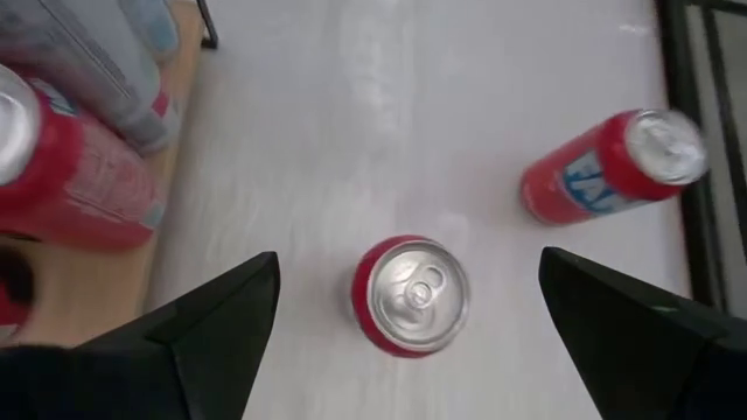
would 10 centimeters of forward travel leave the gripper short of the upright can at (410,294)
nope
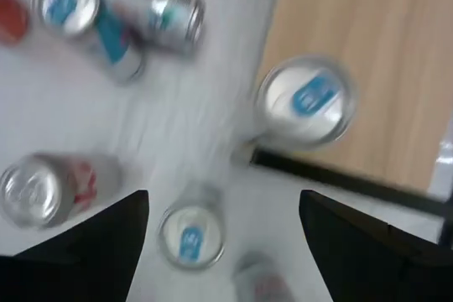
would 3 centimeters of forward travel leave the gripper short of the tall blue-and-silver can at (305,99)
yep
